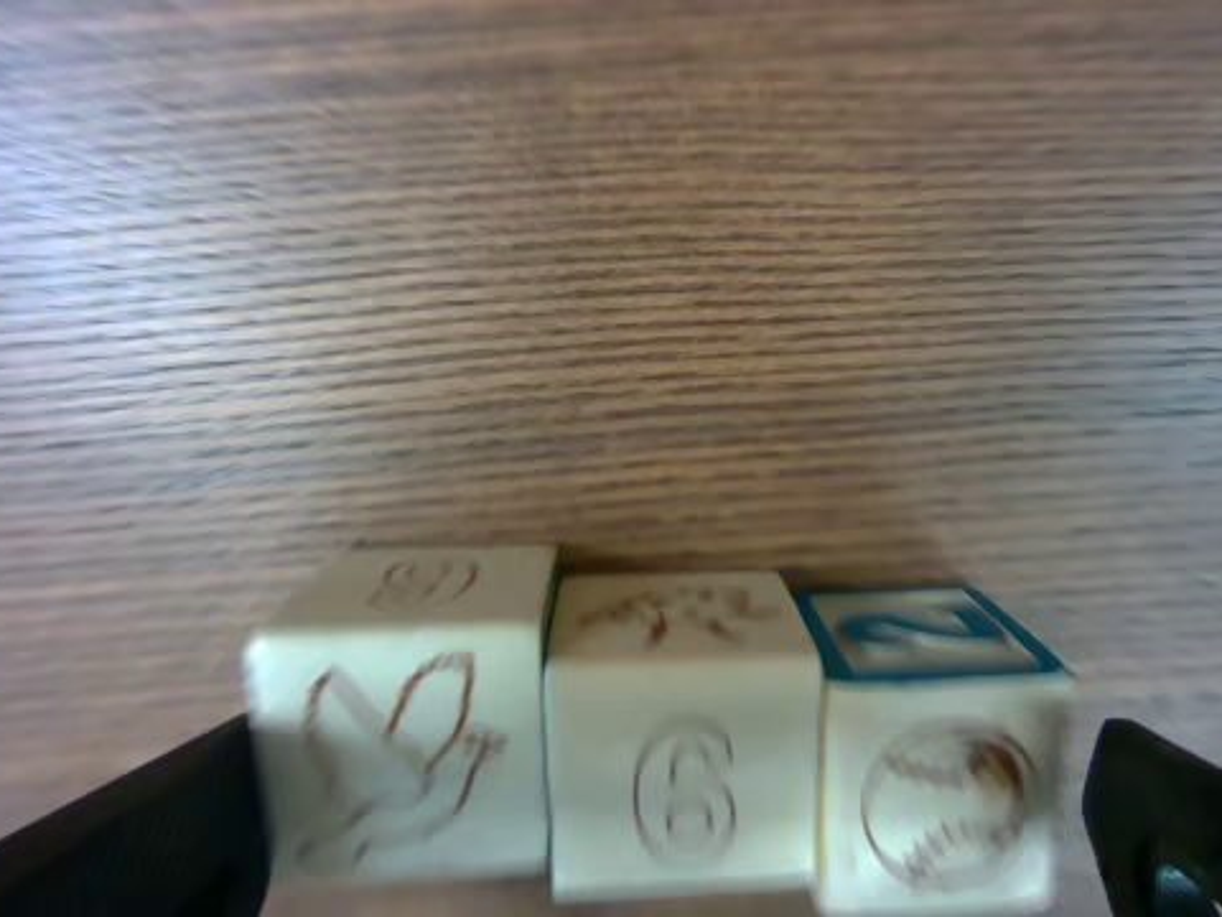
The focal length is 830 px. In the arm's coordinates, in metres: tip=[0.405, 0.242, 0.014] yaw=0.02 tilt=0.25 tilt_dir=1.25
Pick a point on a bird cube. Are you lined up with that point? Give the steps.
Bird cube: at (683, 673)
Spot straight below the gripper: (687, 759)
Offset right in the image ≈ -0.001 m
Offset up in the image ≈ 0.012 m
Image right, in the arm's axes = (cos(yaw), sin(yaw)) = (cos(0.02), sin(0.02)) = (1.000, 0.020)
Image up, in the arm's axes = (-sin(yaw), cos(yaw)) = (-0.020, 1.000)
Move = offset right × image right + offset up × image up = -0.001 × (1.000, 0.020) + 0.012 × (-0.020, 1.000) = (-0.001, 0.012) m
New position = tip + move = (0.405, 0.242) + (-0.001, 0.012) = (0.404, 0.254) m
Distance to move = √((-0.001)² + 0.012²) = 0.012 m
Lined up (within 0.02 m)? 0.012 < 0.02, so yes
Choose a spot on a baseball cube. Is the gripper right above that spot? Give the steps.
Baseball cube: at (948, 689)
Spot straight below the gripper: (687, 759)
Offset right in the image ≈ 0.028 m
Offset up in the image ≈ 0.009 m
Image right, in the arm's axes = (cos(yaw), sin(yaw)) = (cos(0.02), sin(0.02)) = (1.000, 0.020)
Image up, in the arm's axes = (-sin(yaw), cos(yaw)) = (-0.020, 1.000)
Move = offset right × image right + offset up × image up = 0.028 × (1.000, 0.020) + 0.009 × (-0.020, 1.000) = (0.028, 0.010) m
New position = tip + move = (0.405, 0.242) + (0.028, 0.010) = (0.433, 0.252) m
Distance to move = √(0.028² + 0.010²) = 0.030 m
Lined up (within 0.02 m)? 0.030 ≥ 0.02, so no
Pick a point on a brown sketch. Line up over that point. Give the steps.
Brown sketch: at (400, 767)
Spot straight below the gripper: (687, 759)
Offset right in the image ≈ -0.032 m
Offset up in the image ≈ 0.002 m
Image right, in the arm's axes = (cos(yaw), sin(yaw)) = (cos(0.02), sin(0.02)) = (1.000, 0.020)
Image up, in the arm's axes = (-sin(yaw), cos(yaw)) = (-0.020, 1.000)
Move = offset right × image right + offset up × image up = -0.032 × (1.000, 0.020) + 0.002 × (-0.020, 1.000) = (-0.032, 0.001) m
New position = tip + move = (0.405, 0.242) + (-0.032, 0.001) = (0.373, 0.243) m
Distance to move = √((-0.032)² + 0.001²) = 0.032 m
Lined up before the move (within 0.02 m)? 0.032 ≥ 0.02, so no
